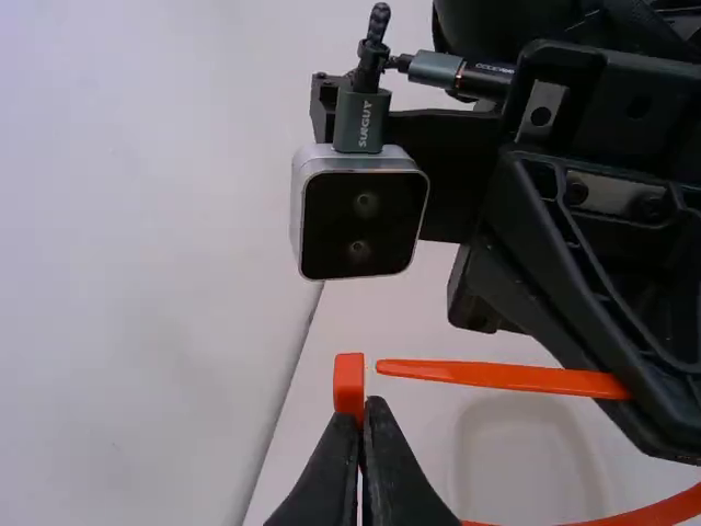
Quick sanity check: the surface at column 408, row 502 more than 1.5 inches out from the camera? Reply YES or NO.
YES.

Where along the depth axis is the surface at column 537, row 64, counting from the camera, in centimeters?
~12.8 centimeters.

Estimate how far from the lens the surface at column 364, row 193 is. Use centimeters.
~13.3 centimeters.

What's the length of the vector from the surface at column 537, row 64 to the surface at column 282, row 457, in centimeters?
~56.9 centimeters.

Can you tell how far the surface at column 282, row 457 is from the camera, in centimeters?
~57.2 centimeters.

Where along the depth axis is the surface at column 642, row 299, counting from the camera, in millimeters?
~125 millimeters.

